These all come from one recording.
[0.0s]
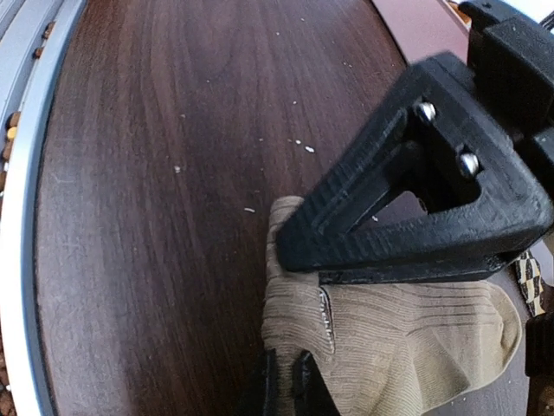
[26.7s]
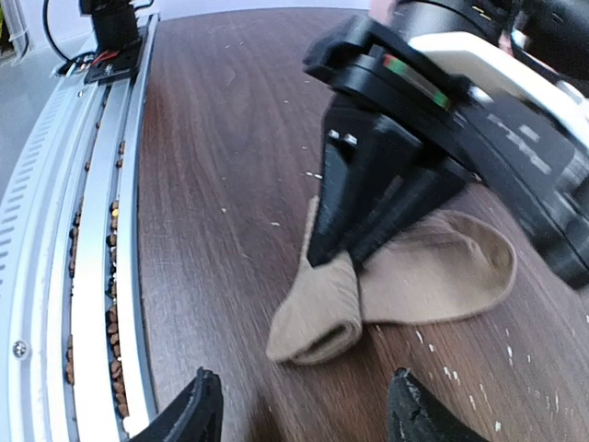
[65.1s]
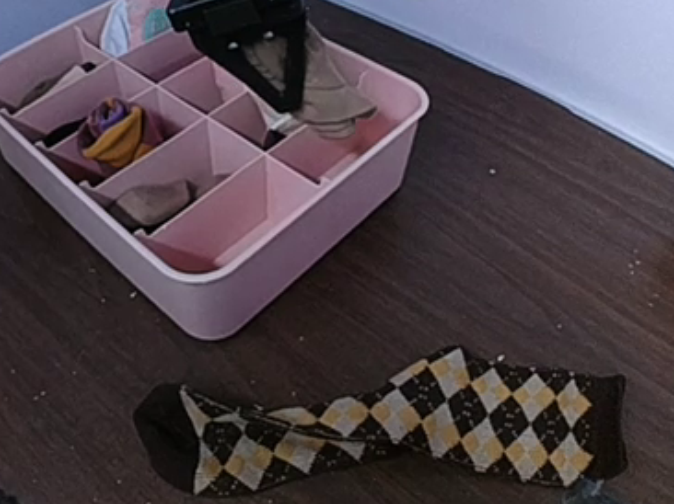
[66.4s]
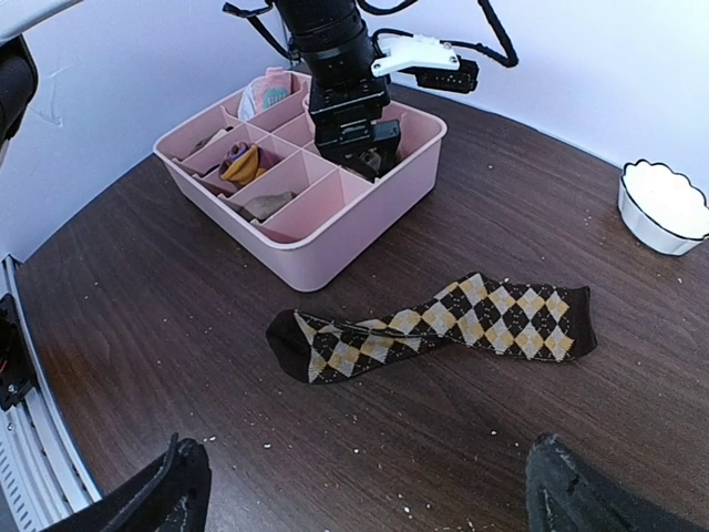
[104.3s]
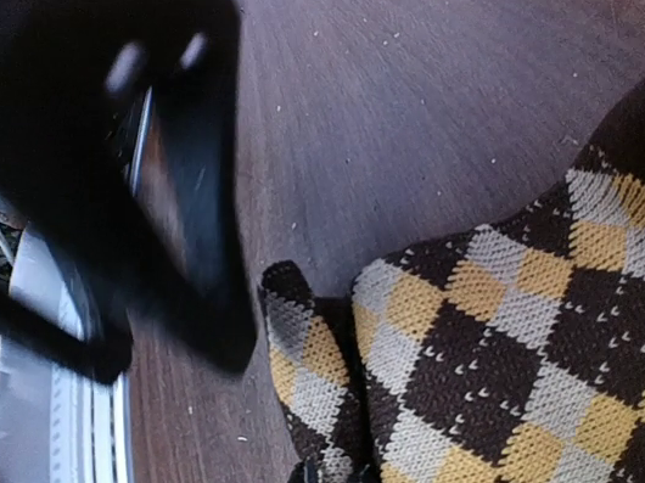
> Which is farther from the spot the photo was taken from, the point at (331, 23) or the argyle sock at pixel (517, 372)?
The point at (331, 23)
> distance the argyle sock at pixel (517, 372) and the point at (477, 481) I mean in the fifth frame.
0.02 metres
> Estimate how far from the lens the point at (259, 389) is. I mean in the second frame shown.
0.13 metres
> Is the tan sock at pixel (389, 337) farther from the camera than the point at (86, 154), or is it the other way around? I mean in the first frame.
The tan sock at pixel (389, 337)
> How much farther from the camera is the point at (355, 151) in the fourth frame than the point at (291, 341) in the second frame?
0.17 metres
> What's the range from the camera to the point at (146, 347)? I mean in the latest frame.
0.19 metres
